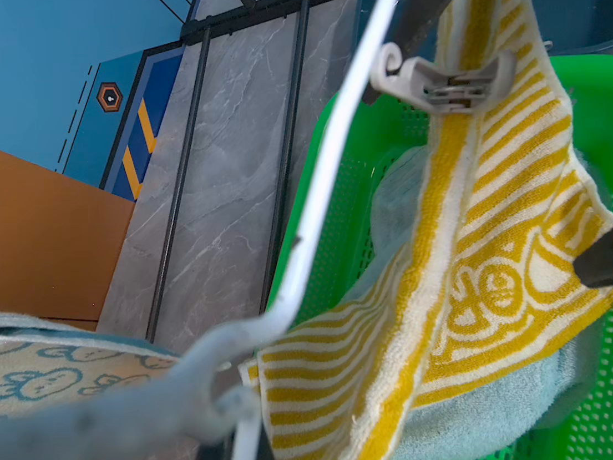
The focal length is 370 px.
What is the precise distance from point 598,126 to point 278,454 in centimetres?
33.5

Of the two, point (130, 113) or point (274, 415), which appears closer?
point (274, 415)

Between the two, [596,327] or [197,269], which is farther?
[197,269]

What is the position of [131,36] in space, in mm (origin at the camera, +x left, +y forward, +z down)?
(288, 558, -298)

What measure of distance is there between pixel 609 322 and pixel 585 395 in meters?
0.05

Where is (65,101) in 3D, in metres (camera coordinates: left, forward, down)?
(0.350, 0.480, -0.175)

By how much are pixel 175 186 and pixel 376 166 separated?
0.33 metres

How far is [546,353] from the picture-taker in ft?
1.01

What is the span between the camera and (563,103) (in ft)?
0.94

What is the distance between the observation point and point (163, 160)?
0.61 metres

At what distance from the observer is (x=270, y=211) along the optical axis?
19.84 inches

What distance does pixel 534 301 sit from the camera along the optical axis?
31.3 cm

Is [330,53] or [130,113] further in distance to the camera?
[130,113]

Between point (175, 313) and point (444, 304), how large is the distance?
46.1 centimetres

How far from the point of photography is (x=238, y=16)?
1.923 ft

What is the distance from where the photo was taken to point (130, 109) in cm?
57.8

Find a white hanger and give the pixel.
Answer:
(339,127)

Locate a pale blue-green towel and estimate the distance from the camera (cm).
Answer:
(464, 421), 32.4 cm

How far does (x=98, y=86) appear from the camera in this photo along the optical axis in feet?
1.71
